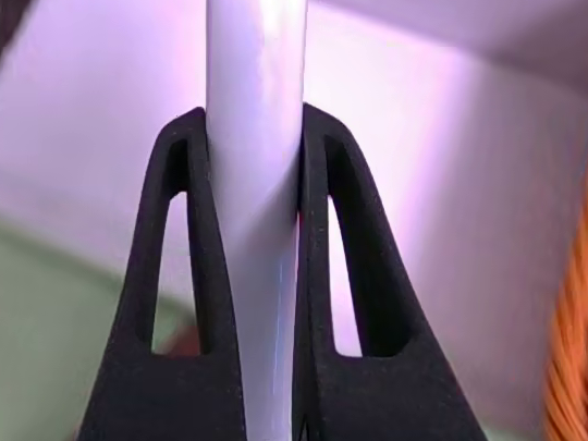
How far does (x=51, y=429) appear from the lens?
25.6 centimetres

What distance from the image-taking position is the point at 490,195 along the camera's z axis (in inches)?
13.12

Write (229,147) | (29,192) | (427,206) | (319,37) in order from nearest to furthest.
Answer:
(229,147)
(29,192)
(427,206)
(319,37)

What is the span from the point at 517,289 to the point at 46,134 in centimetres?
21.5

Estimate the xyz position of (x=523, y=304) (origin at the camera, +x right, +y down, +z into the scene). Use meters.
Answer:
(0.092, 0.034, 0.312)

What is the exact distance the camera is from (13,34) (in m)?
0.323

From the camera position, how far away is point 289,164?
12.9 centimetres

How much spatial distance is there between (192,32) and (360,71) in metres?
0.086

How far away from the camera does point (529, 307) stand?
31.2 centimetres

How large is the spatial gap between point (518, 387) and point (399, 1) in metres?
0.180

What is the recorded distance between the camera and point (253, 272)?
0.439 feet

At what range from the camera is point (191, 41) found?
0.347m

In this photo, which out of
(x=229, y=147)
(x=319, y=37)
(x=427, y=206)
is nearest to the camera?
(x=229, y=147)

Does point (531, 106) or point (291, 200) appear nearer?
point (291, 200)

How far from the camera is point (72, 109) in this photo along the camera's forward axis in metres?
0.319

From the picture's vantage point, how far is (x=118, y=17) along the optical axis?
13.67 inches

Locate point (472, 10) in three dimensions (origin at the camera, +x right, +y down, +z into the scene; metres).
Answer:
(0.080, -0.097, 0.336)

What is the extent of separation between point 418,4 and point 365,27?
3.1cm

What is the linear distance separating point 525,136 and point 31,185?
0.229 m

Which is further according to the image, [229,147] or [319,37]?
[319,37]

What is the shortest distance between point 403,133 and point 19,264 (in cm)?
18.4

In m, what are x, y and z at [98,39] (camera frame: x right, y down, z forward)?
(-0.098, -0.090, 0.340)
